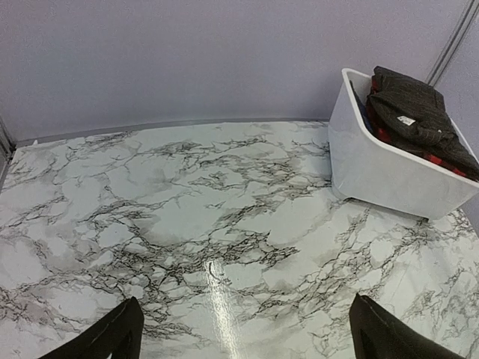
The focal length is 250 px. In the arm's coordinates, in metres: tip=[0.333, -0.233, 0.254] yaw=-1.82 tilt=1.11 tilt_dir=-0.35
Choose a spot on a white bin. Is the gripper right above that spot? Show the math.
White bin: pixel (375, 172)
Where the gripper would land: (212, 342)
Offset right in the picture ~ 0.243 m
Offset up in the picture ~ 0.232 m
Picture right, in the arm's axes = (cos(yaw), sin(yaw)) = (cos(-1.82), sin(-1.82)) = (-0.247, -0.969)
Picture up, in the arm's axes = (-sin(yaw), cos(yaw)) = (0.969, -0.247)
Move = offset right * picture right + offset up * picture up = 0.243 * (-0.247, -0.969) + 0.232 * (0.969, -0.247) = (0.165, -0.293) m
Goal = tip + move = (0.333, -0.233) + (0.165, -0.293) = (0.498, -0.526) m
Distance to move = sqrt(0.165**2 + (-0.293)**2) = 0.336 m
Lined up (within 0.02 m)? 0.336 >= 0.02, so no
